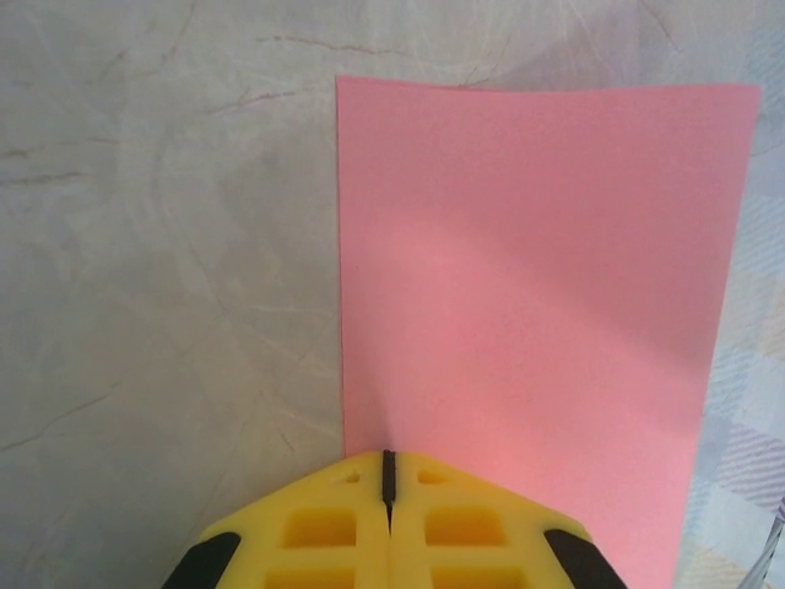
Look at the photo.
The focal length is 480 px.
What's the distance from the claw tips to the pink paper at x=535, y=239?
About 2.2 inches
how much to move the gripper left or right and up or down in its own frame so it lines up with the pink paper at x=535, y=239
Right 1.2 inches, up 1.6 inches
